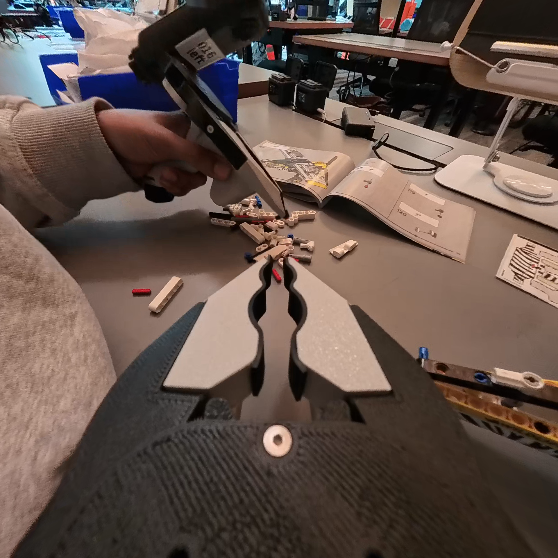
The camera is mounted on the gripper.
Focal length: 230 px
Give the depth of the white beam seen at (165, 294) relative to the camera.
20.7 centimeters
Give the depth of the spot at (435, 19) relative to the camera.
179.6 centimeters
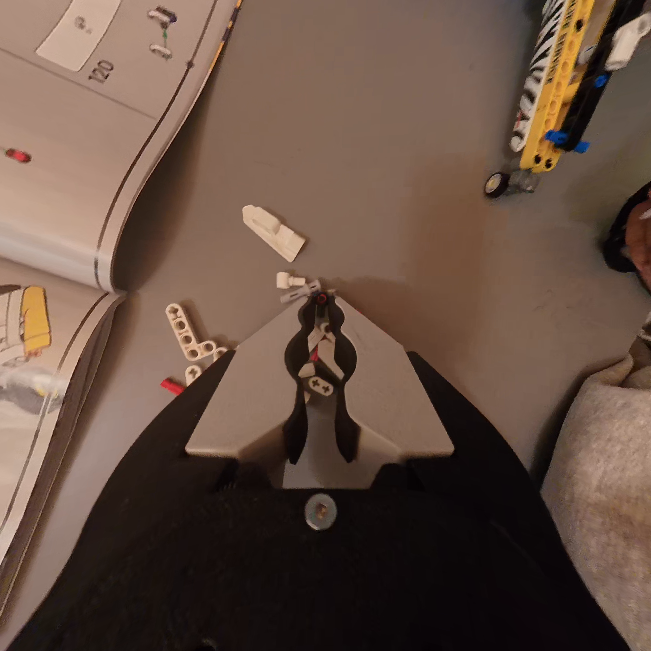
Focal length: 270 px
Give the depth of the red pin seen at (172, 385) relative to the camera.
14.5 centimeters
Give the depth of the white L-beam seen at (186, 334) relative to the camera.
14.2 centimeters
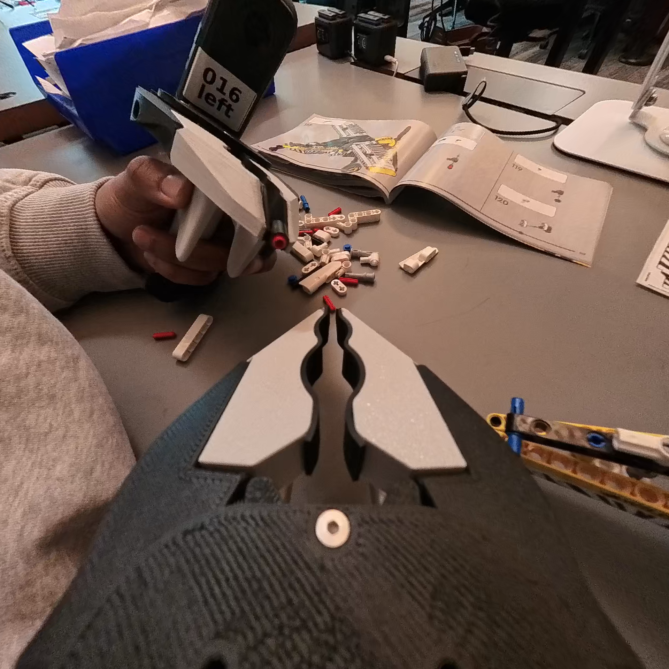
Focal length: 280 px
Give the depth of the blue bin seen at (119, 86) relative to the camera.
33.1 centimeters
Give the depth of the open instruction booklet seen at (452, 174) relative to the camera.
25.9 centimeters
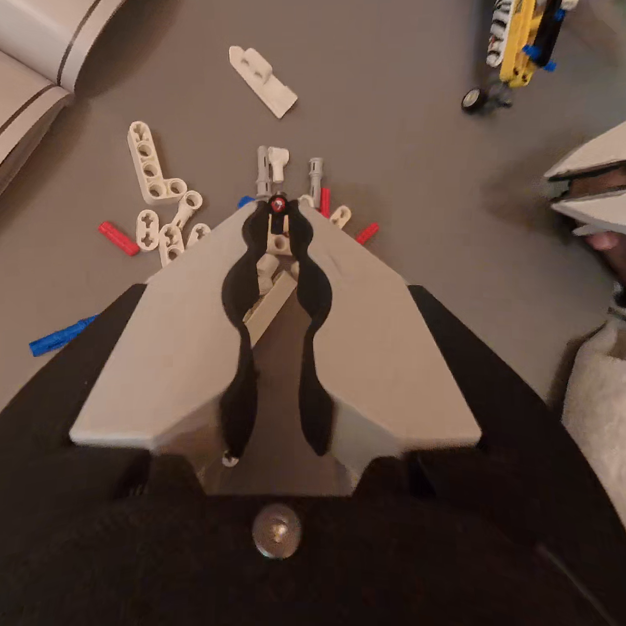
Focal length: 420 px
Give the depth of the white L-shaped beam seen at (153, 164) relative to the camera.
14.6 centimeters
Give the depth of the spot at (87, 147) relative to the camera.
14.1 centimeters
